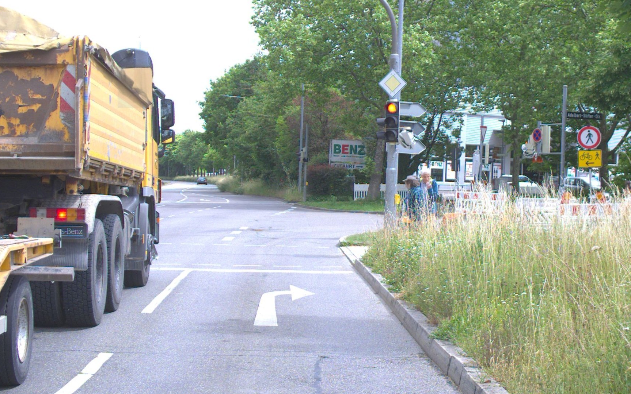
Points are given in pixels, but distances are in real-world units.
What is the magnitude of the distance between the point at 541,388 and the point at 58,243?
3.86 meters

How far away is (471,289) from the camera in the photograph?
1192 cm

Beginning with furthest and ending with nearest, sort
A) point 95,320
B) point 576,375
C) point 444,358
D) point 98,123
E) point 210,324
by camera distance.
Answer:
point 210,324, point 95,320, point 98,123, point 444,358, point 576,375

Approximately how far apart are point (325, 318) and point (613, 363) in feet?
24.7

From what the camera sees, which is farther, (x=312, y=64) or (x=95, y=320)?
(x=312, y=64)

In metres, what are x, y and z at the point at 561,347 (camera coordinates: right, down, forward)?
(1.62, 0.98, 8.27)

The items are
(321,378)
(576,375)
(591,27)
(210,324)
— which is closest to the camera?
(576,375)

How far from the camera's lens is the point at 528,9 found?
53.9 m

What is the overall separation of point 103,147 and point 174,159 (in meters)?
6.56

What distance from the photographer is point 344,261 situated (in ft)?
78.7

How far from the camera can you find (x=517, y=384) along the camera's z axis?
814cm

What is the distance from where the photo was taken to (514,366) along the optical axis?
8.56m

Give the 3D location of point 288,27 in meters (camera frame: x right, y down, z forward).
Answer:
(-1.28, -7.91, 58.87)

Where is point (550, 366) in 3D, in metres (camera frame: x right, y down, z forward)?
(1.41, 1.02, 7.56)

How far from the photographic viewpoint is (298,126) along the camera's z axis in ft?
252

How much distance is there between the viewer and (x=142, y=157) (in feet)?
48.2

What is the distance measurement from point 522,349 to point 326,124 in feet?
222

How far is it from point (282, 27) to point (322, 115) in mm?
17347

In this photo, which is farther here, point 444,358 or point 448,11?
point 448,11

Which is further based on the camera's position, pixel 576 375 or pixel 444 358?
pixel 444 358

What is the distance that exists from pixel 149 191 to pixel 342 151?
185 feet

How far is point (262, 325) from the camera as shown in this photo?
1307 centimetres

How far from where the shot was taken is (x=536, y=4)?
2047 inches
